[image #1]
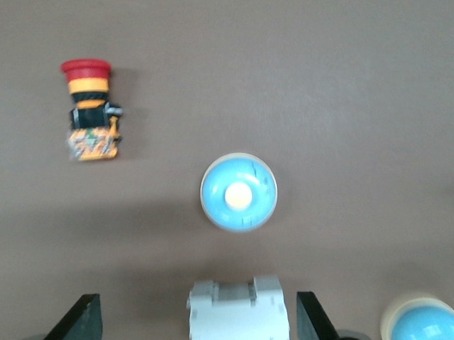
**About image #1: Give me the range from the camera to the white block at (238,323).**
254mm

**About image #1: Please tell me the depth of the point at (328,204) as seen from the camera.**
286mm

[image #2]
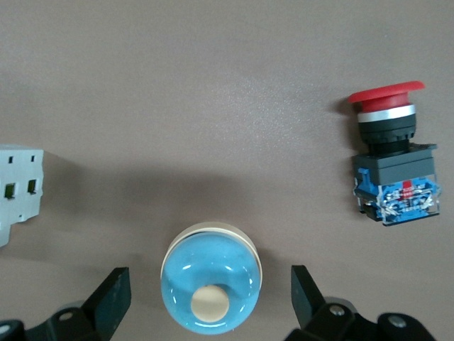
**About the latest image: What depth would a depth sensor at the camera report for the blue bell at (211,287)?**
142mm

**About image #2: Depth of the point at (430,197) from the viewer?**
153mm

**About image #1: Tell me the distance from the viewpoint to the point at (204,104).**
284mm

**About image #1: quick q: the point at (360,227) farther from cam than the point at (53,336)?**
yes

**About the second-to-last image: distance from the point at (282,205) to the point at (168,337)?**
156mm

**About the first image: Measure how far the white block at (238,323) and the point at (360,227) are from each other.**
130mm

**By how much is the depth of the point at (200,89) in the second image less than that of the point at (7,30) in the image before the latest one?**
113mm

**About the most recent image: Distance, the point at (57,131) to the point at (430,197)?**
224mm

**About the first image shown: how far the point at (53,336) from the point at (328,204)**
230mm

